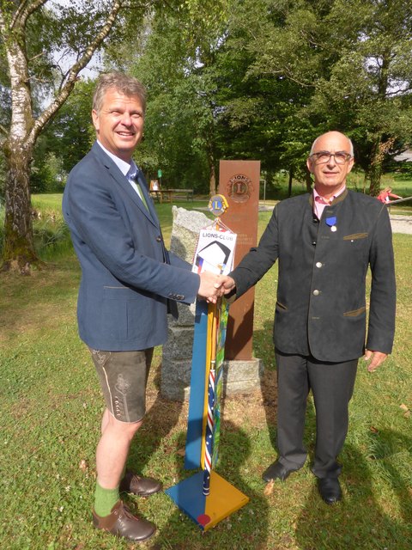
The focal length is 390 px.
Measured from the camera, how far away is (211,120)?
27.5m

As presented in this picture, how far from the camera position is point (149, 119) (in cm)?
2842

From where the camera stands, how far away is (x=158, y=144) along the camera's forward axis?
3152 centimetres

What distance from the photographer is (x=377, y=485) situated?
2936mm

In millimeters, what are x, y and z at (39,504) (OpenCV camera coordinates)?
(-1171, 1618, 2727)

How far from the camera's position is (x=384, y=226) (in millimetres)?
2396

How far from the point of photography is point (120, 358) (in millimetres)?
2150

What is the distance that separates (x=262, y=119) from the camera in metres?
26.6

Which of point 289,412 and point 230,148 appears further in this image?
point 230,148

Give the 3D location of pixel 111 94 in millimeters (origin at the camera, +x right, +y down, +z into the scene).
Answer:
(-495, -942, 2018)

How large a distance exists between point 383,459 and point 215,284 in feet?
7.14

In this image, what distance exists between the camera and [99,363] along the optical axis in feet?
7.19

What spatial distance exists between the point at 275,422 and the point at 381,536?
4.37 ft

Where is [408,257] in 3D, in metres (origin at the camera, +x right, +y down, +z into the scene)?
(5.70, -0.49, 10.87)

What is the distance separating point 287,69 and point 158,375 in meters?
21.3

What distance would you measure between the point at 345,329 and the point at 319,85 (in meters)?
20.6

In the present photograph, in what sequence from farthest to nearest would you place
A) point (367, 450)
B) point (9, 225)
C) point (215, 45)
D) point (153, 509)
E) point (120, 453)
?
1. point (215, 45)
2. point (9, 225)
3. point (367, 450)
4. point (153, 509)
5. point (120, 453)

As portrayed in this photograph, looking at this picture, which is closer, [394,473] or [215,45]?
[394,473]

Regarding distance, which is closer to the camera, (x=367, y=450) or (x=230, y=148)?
(x=367, y=450)

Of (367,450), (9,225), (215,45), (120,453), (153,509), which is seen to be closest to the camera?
(120,453)

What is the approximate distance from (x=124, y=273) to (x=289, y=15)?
2336 cm

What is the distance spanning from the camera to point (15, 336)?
18.3 feet

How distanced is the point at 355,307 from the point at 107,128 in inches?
72.7
